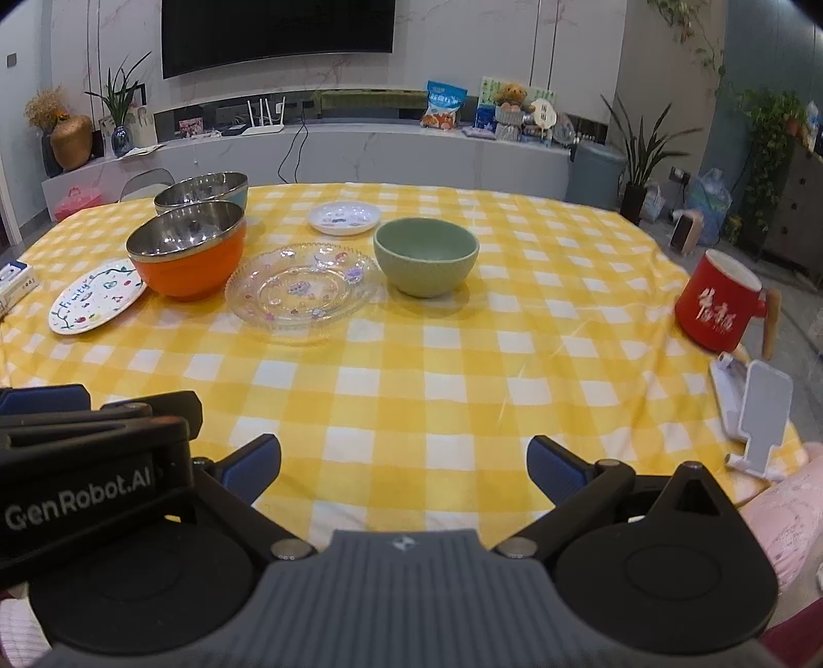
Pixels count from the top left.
Q: Distance of the green ceramic bowl from the lens? Answer in a sentence.
A: The green ceramic bowl lies at roughly 36.1 cm from the camera.
Q: Would a ruler show the green ceramic bowl as wider than 10 cm?
A: No
Q: The red mug vs the yellow checked cloth, which is nearer the lens? Answer in a sentence.
A: Depth-wise, of the red mug and the yellow checked cloth, the nearer is the yellow checked cloth.
Q: Quick one: depth of the white painted plate located at (338, 219)? Answer in a sentence.
A: The depth at the white painted plate located at (338, 219) is 45.2 cm.
